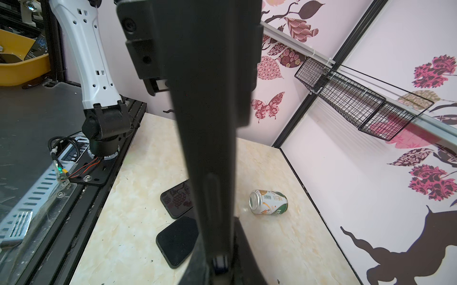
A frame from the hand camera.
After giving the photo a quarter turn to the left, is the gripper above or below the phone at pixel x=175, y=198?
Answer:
Above
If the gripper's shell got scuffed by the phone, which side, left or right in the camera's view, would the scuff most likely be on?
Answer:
Left
